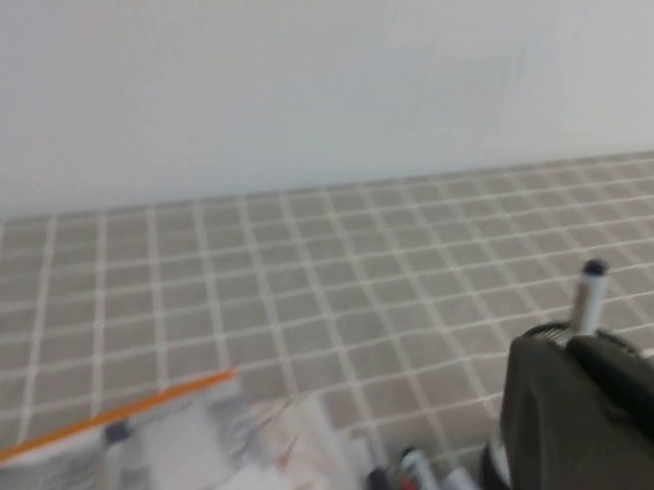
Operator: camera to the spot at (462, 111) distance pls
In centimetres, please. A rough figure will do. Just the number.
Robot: 72
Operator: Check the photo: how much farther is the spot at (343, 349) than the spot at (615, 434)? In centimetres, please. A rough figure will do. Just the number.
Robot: 43
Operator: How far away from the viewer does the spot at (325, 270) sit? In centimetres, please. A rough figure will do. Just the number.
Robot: 59
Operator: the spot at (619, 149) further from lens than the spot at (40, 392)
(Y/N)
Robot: Y.
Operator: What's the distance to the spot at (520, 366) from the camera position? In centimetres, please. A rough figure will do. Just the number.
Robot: 10
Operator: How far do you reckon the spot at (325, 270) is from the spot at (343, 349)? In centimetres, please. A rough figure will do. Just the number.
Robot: 10
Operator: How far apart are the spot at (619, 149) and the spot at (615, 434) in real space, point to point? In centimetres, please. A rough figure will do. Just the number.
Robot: 84
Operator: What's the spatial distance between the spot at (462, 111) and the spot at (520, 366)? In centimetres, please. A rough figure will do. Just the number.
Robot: 66
